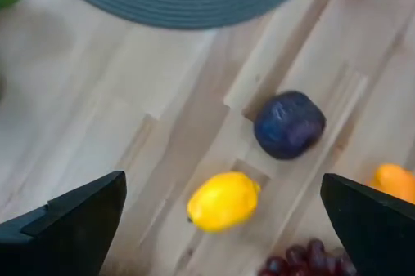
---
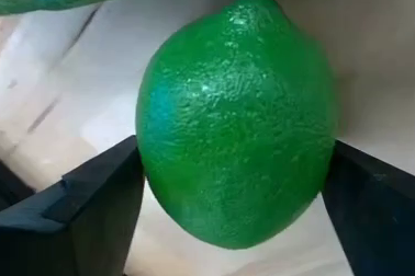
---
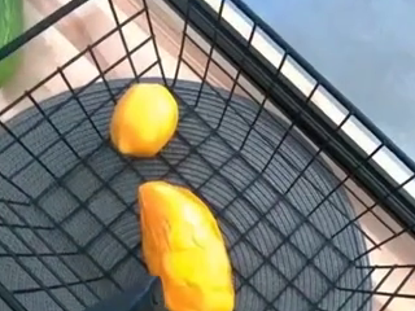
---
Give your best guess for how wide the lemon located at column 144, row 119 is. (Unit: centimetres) Around 5.3cm
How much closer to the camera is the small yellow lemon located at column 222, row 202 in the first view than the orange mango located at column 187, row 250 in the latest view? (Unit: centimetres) 7.3cm
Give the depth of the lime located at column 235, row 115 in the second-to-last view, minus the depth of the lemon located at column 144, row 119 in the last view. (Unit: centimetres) -26.0cm
